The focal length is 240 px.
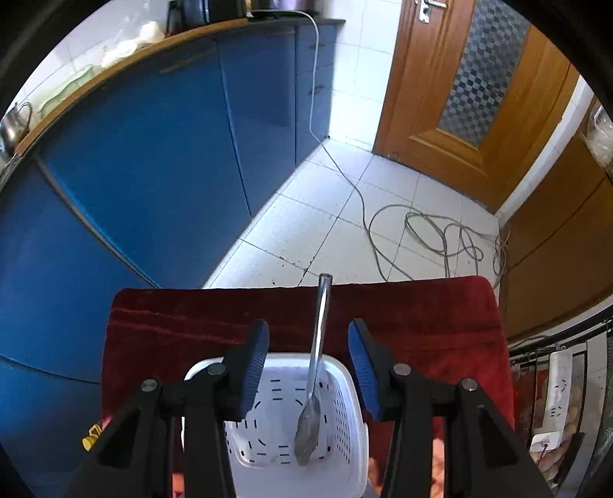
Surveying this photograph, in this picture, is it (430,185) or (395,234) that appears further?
(430,185)

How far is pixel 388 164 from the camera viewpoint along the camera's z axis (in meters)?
1.228

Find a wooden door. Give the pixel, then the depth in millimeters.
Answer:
[460,96], 704 millimeters

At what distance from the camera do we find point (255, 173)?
0.838 metres

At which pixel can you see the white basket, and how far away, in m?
[345, 383], 0.145 m

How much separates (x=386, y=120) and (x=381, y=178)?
0.334m

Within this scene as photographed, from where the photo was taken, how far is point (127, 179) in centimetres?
36.7

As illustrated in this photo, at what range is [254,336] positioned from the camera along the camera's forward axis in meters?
0.104

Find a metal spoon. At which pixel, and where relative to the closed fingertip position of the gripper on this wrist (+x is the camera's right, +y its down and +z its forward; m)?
(316, 364), offset (0.005, 0.029, 0.018)

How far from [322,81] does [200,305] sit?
1.138 m

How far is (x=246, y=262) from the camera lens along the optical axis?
35.65 inches

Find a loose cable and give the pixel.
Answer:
(422, 230)

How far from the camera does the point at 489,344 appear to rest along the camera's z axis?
23.4 centimetres

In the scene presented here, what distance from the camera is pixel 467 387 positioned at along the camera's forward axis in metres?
0.061

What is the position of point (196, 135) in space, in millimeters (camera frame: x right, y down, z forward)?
(-285, -336, 489)

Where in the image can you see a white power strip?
(556,398)

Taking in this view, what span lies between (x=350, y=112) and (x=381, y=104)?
0.196 m

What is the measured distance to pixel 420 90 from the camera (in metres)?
0.786

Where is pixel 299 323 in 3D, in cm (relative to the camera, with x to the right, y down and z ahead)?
(-0.8, 6.4, 25.4)

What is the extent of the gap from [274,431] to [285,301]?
147mm

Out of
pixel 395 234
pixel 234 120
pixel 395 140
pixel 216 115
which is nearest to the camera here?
pixel 216 115

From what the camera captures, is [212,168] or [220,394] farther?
[212,168]
